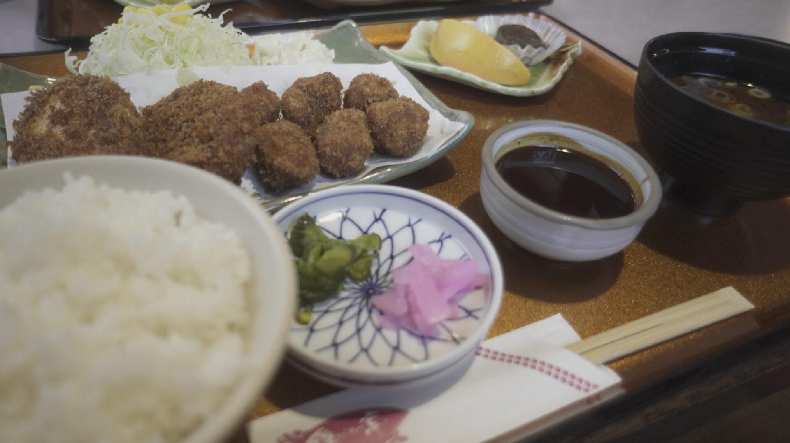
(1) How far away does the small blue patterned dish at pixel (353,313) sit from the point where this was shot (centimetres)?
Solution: approx. 21.2 centimetres
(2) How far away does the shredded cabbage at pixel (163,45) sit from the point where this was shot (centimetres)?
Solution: approx. 36.1 centimetres
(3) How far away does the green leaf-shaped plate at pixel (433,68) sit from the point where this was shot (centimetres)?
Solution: approx. 37.0 centimetres
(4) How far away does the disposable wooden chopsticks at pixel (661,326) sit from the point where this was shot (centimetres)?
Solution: approx. 22.6 centimetres
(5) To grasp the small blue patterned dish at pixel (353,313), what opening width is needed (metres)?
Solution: approx. 0.089 metres
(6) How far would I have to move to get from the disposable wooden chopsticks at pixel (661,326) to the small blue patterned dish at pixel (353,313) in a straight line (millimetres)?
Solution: approx. 129 millimetres
